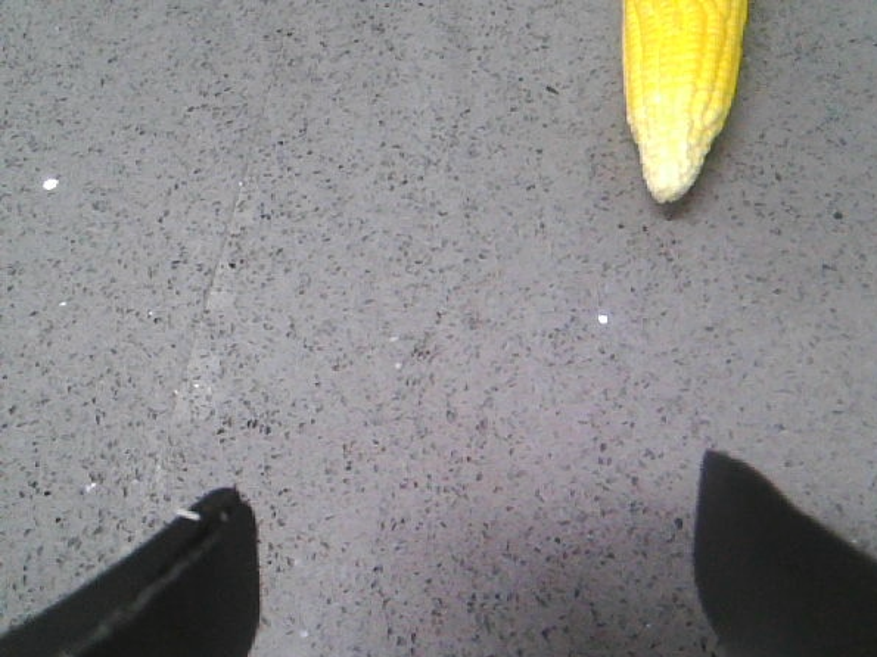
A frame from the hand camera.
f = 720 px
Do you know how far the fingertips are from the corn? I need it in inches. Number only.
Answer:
8.4
